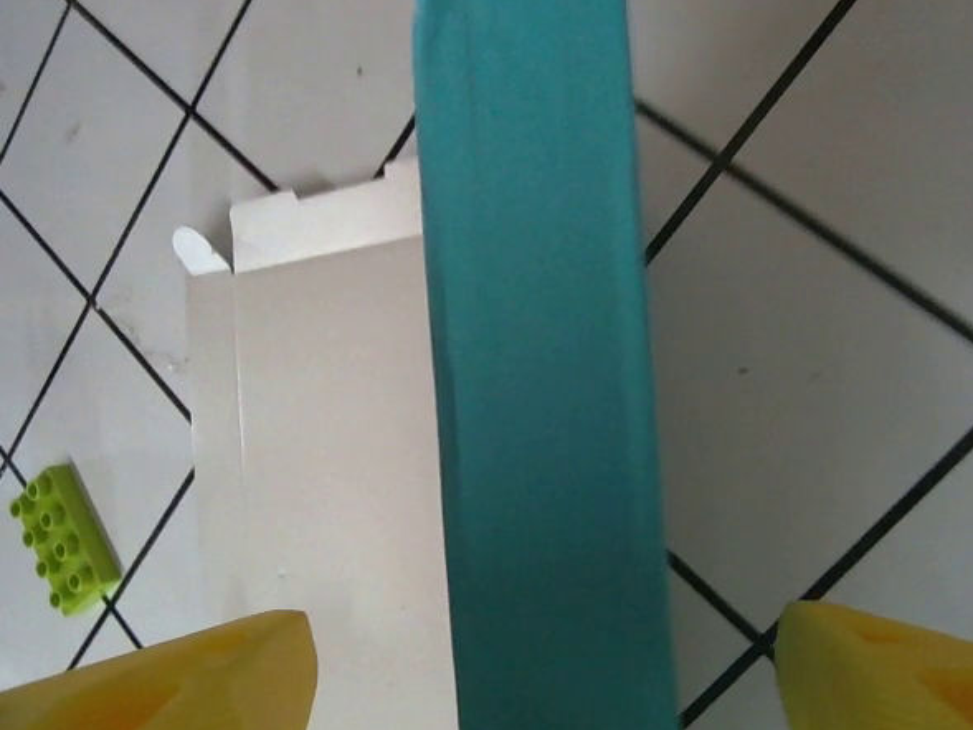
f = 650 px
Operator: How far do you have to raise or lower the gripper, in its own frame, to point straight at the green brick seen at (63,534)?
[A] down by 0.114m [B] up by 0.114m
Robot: A
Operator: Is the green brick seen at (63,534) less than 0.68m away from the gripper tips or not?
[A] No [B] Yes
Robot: B
